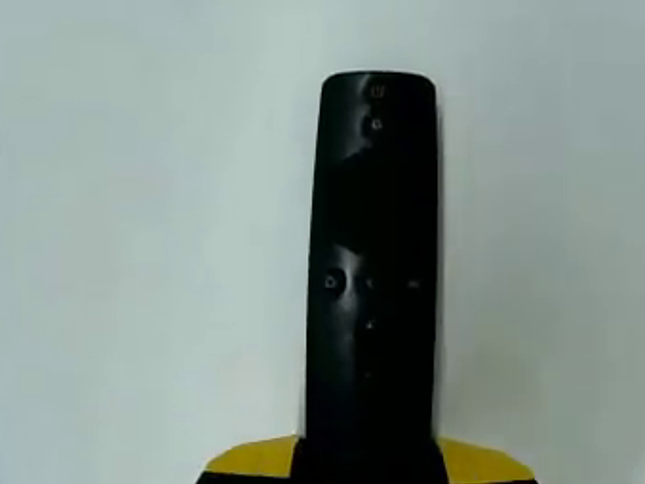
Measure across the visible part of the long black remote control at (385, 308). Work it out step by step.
True span ≈ 3.5 cm
Edges: (309, 306), (434, 310)
Span in the image = √((434 − 309)² + (310 − 306)²) = 125 px
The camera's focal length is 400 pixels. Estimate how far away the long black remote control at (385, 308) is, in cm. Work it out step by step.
Distance = focal length × true span ÷ span in the image = 400 × 3.5 ÷ 125 = 11.2 cm
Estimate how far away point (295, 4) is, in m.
0.14
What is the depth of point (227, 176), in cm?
13.3
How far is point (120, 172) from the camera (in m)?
0.13
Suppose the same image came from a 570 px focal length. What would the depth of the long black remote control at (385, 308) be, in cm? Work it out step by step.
Distance = focal length × true span ÷ span in the image = 570 × 3.5 ÷ 125 = 16.0 cm
